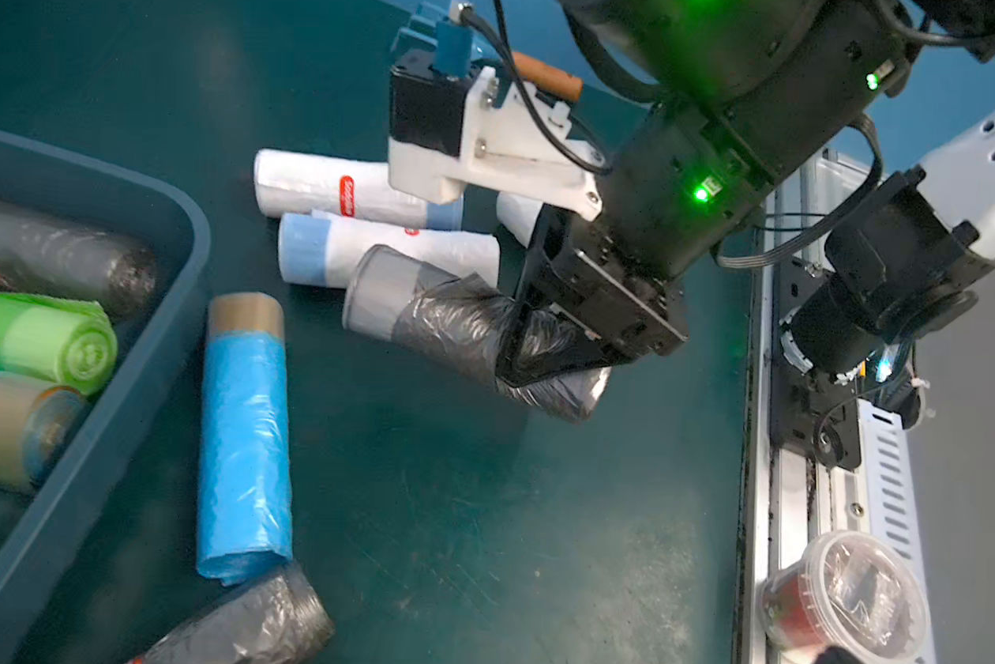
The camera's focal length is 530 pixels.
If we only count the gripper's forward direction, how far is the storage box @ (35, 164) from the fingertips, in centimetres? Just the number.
24.1
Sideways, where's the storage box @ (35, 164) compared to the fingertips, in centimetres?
left 27.2
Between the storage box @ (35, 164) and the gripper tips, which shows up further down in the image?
the gripper tips
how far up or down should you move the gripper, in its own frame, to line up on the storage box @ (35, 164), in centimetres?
up 4.9
